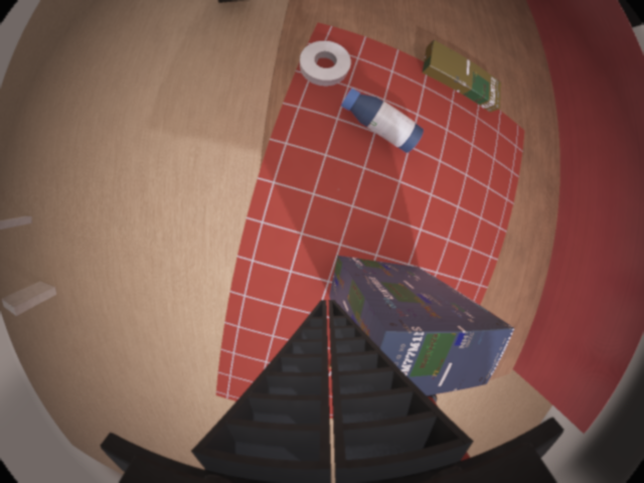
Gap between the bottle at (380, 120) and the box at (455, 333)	16.0 centimeters
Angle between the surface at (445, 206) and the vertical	90 degrees
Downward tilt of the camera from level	78 degrees
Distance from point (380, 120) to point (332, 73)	9.7 centimeters
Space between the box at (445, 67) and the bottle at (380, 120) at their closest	10.8 centimeters
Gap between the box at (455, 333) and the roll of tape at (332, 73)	24.6 centimeters
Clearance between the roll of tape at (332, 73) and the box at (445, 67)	12.4 centimeters
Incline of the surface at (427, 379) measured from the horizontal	0 degrees
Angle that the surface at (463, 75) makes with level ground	1 degree
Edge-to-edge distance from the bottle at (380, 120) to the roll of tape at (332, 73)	2.5 centimeters
